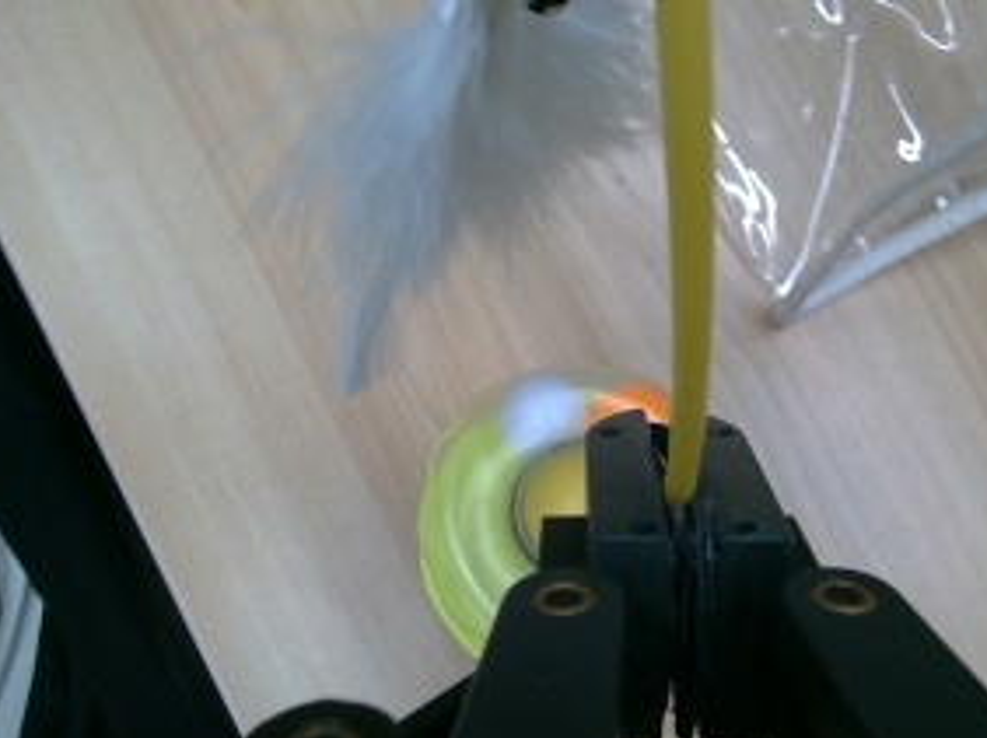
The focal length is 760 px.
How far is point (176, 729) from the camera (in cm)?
32.6
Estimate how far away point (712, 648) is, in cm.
8.1
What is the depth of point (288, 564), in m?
0.292
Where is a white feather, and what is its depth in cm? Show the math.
Pixel: (498, 96)
Endpoints: (369, 54), (526, 228)
Apparent size = √((526 - 369)² + (228 - 54)²) = 234 px
Physical size ≈ 10.0 cm
Depth = focal length × physical size / apparent size = 760 × 10.0 / 234 = 32.5 cm
